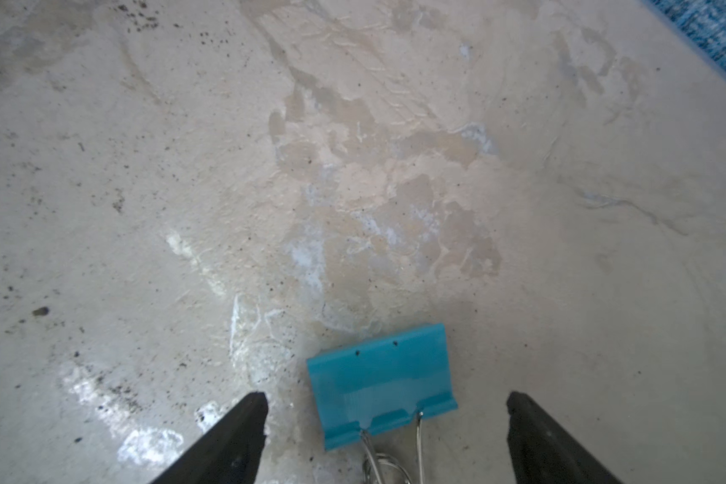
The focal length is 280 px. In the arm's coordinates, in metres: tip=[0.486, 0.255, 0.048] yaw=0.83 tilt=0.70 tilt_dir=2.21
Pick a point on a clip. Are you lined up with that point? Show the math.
Clip: pixel (381, 386)
Where the gripper would land if lowered vertically: (385, 405)
Error right in the picture ≈ -0.001 m
Error up in the picture ≈ 0.006 m
Picture right, in the arm's axes = (cos(yaw), sin(yaw)) = (cos(0.83), sin(0.83)) = (0.675, 0.738)
Picture up, in the arm's axes = (-sin(yaw), cos(yaw)) = (-0.738, 0.675)
Move = error right × picture right + error up × picture up = -0.001 × (0.675, 0.738) + 0.006 × (-0.738, 0.675) = (-0.005, 0.003) m
New position = tip + move = (0.486, 0.255) + (-0.005, 0.003) = (0.481, 0.258) m
Distance to move = √((-0.005)² + 0.003²) = 0.006 m
Lined up (within 0.02 m)? 0.006 < 0.02, so yes
